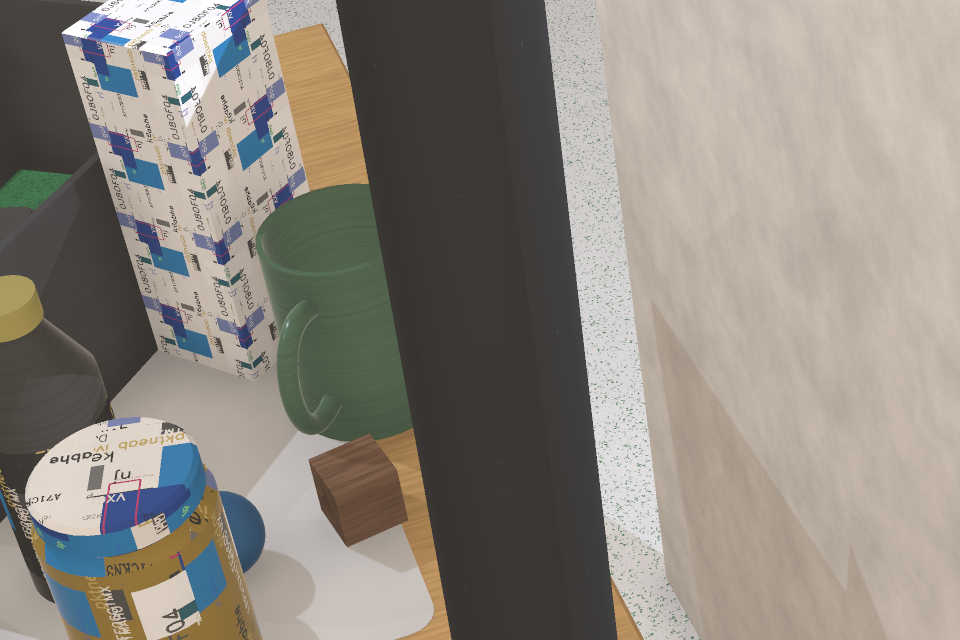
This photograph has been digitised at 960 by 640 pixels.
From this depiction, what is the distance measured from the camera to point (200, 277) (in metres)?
0.968

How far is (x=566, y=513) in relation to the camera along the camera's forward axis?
1.473ft

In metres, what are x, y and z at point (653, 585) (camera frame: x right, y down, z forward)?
(0.151, 0.232, 1.698)

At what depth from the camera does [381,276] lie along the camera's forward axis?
0.894 metres

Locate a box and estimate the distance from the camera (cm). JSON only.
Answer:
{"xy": [193, 163], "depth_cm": 91.8}

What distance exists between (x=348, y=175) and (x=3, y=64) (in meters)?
0.218

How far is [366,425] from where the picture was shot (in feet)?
3.076

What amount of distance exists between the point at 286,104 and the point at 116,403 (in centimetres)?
17.8

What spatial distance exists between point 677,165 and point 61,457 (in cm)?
63.8

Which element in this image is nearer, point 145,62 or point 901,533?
point 145,62

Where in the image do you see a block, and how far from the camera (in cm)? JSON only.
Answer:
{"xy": [358, 489], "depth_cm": 87.1}

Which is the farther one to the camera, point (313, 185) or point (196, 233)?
point (313, 185)

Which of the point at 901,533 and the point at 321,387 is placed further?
the point at 901,533

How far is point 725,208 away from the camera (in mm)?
1209

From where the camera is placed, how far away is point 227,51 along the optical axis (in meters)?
0.916

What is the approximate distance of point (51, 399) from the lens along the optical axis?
0.817 metres

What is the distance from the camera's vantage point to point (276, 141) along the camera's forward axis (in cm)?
96.3

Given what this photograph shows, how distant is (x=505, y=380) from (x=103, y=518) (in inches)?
12.83

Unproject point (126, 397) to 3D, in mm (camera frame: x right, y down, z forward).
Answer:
(-182, 40, 1000)
